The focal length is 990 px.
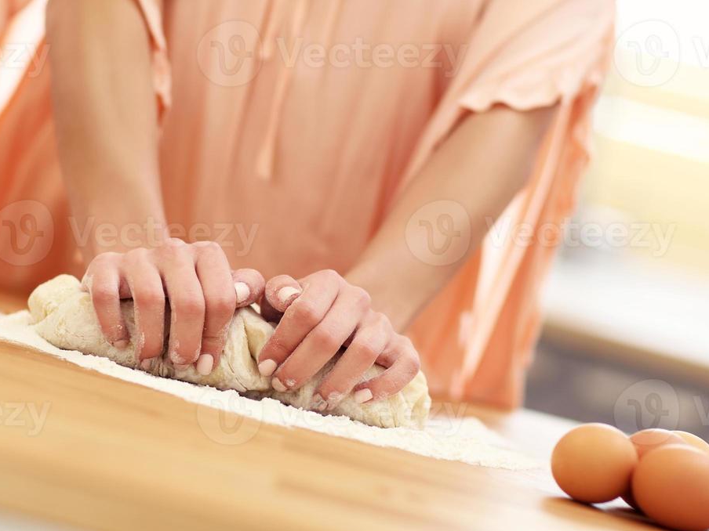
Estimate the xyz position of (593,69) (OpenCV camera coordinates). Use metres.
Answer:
(0.27, -0.22, 1.15)

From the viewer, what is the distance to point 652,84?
11.8 ft

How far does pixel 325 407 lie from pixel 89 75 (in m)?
0.48

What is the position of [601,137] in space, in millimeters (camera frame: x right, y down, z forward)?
(872, -455, 3597)

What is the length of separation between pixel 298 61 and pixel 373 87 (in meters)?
0.10

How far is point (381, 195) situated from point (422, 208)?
0.79 feet

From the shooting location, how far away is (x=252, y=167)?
47.5 inches

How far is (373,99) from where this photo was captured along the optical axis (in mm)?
1211

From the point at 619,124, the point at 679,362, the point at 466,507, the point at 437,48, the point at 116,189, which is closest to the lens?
the point at 466,507

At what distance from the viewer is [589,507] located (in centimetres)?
59

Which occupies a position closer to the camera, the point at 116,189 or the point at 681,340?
the point at 116,189

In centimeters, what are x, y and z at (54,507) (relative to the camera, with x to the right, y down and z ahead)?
(-9, 8, 31)

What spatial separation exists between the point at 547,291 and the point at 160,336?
229 cm

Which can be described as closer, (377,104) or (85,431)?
(85,431)

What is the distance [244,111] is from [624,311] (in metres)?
1.91

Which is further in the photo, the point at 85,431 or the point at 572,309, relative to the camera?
the point at 572,309

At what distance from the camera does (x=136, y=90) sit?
100cm

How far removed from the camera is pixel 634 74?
3496mm

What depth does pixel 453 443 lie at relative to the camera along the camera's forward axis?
0.70 meters

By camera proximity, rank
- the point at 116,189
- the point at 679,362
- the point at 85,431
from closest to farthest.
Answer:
the point at 85,431 < the point at 116,189 < the point at 679,362

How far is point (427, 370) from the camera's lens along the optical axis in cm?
130

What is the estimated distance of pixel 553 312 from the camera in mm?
2513

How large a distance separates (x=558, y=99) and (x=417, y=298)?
0.87 feet
